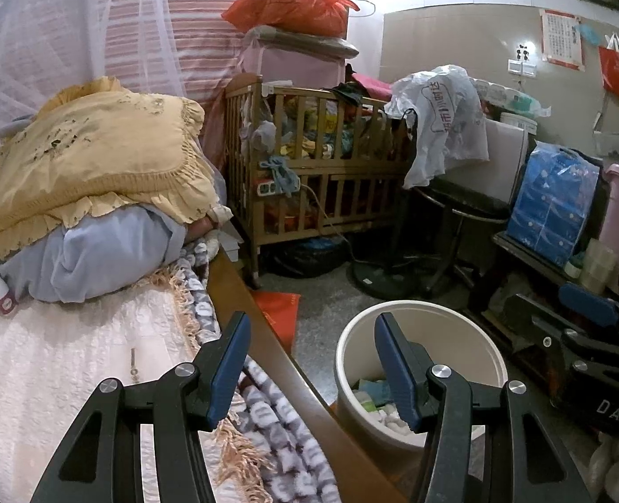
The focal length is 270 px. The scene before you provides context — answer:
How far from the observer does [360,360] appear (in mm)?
450

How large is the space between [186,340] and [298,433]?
0.612 ft

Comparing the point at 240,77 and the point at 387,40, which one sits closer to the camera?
the point at 240,77

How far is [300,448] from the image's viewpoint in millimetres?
214

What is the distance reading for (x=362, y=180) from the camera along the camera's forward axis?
1210 millimetres

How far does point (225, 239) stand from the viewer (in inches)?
45.35

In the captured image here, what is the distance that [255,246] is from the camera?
43.79 inches

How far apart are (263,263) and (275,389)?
3.222 ft

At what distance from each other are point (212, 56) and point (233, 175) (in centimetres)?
75.2

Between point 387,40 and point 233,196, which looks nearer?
point 233,196

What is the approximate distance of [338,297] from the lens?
118.0 centimetres

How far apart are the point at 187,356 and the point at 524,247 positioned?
999 mm

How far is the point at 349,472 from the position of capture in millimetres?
200

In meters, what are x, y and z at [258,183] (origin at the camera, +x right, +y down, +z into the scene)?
(-0.187, -0.246, 0.960)

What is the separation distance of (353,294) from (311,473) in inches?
40.77

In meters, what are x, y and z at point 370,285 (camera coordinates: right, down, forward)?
(0.274, 0.154, 1.208)

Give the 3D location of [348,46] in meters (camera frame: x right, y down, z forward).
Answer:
(0.185, -0.990, 1.035)

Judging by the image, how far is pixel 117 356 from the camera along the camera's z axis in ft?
0.953

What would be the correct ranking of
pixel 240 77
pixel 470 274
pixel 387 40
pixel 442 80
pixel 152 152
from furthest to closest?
pixel 387 40
pixel 470 274
pixel 240 77
pixel 442 80
pixel 152 152

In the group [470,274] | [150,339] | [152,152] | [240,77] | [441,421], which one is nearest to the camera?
[441,421]

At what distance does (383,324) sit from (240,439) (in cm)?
20.5

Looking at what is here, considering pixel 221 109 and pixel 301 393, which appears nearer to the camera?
pixel 301 393

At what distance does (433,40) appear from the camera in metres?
1.275
